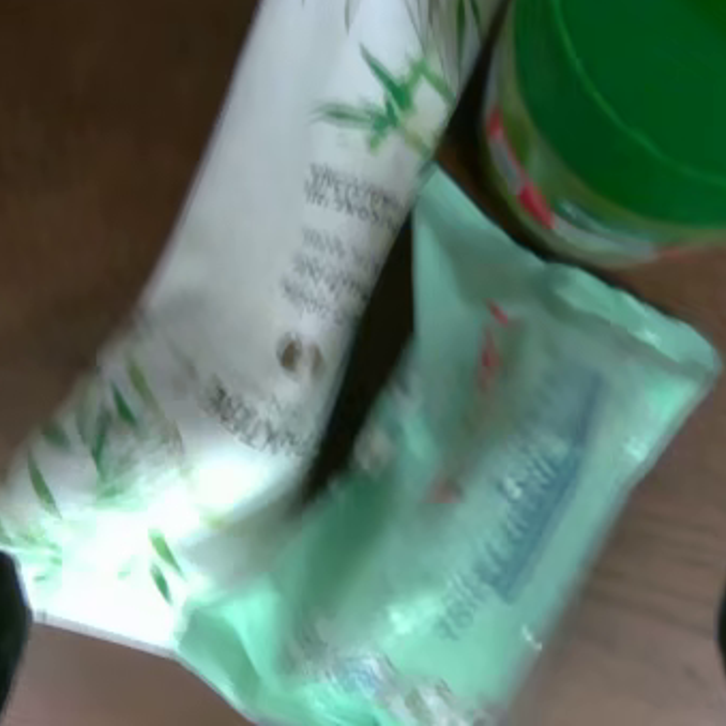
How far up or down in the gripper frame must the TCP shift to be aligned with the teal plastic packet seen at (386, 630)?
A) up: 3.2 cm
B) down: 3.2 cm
B) down: 3.2 cm
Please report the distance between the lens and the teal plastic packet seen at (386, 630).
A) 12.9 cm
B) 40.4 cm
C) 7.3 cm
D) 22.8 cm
A) 12.9 cm
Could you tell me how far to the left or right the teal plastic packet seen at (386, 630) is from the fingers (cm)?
right: 0.4 cm
